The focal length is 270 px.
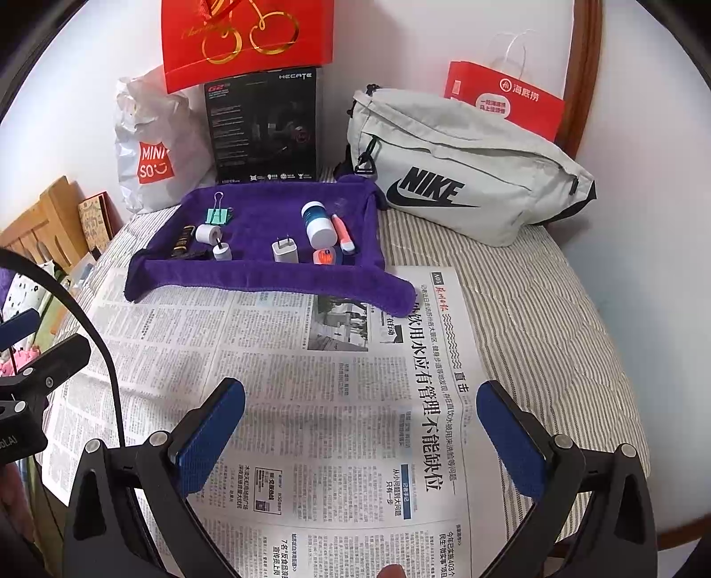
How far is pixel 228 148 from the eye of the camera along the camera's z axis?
0.42 metres

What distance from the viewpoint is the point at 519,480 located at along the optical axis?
63 millimetres

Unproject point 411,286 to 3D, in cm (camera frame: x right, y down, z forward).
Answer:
(5.3, -1.7, 28.7)

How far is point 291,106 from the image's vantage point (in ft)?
1.22

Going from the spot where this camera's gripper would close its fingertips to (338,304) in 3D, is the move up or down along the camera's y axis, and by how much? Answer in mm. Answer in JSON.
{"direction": "up", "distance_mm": 34}

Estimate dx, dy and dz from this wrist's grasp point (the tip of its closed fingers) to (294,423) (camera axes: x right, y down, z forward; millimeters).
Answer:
(-58, 66, 81)

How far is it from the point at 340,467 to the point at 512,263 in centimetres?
36.5

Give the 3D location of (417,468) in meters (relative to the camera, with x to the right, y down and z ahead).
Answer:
(0.046, 0.137, 0.192)

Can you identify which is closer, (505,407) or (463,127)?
(505,407)

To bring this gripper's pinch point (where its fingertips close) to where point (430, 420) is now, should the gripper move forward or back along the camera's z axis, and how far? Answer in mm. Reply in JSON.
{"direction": "forward", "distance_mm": 86}

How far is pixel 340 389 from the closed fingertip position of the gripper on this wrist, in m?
0.12

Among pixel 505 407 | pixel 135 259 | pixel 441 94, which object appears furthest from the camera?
pixel 441 94

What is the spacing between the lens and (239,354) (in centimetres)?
25.3

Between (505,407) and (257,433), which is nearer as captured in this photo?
(505,407)

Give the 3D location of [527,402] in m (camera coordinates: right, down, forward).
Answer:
(0.171, 0.103, 0.230)

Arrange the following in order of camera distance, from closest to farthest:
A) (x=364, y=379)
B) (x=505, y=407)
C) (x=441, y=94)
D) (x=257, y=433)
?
(x=505, y=407) → (x=257, y=433) → (x=364, y=379) → (x=441, y=94)

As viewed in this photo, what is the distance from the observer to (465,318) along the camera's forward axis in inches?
11.50

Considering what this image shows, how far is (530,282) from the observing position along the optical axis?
1.153 feet

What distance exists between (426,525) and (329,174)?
0.59 metres

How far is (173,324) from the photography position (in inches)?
10.58

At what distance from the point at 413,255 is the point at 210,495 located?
363mm

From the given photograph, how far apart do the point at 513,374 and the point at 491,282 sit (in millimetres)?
138

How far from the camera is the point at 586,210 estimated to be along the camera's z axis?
1.437 ft

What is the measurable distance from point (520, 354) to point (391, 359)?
0.500 ft

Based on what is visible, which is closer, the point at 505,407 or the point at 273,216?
the point at 505,407

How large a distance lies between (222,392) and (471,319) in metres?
0.27

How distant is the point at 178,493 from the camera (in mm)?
43
